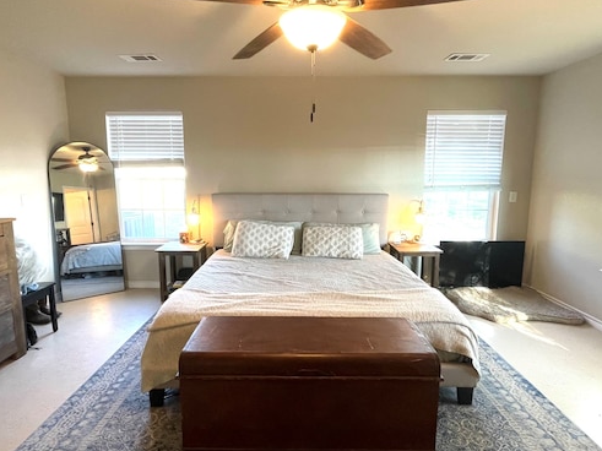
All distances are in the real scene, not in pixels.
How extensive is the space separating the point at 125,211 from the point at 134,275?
0.78 metres

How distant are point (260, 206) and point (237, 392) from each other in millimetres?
2582

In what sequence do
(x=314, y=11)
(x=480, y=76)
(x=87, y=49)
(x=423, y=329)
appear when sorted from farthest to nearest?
(x=480, y=76) → (x=87, y=49) → (x=423, y=329) → (x=314, y=11)

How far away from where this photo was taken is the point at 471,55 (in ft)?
10.6

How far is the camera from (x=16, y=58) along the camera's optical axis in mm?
3241

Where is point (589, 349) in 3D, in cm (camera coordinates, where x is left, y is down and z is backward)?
(-229, 99, -283)

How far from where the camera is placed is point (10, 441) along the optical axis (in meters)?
1.88

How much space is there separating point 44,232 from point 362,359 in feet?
12.1

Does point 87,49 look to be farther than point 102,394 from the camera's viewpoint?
Yes

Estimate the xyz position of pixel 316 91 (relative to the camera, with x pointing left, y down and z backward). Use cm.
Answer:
(-18, -151, -396)

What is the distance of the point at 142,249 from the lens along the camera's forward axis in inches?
168

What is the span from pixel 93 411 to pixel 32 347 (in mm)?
1206

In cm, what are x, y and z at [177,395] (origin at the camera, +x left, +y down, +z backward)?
(78, 107, -226)

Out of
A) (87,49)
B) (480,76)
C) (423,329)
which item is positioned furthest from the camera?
(480,76)

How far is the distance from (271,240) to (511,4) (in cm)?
260

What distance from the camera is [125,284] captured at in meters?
4.27

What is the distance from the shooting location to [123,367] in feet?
8.42

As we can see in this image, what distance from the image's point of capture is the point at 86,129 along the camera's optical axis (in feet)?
13.3

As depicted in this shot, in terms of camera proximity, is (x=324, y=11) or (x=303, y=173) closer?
(x=324, y=11)

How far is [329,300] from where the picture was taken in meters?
2.29

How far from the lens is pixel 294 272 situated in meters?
2.96

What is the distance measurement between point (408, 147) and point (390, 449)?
320cm

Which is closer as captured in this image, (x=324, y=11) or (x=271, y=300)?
(x=324, y=11)
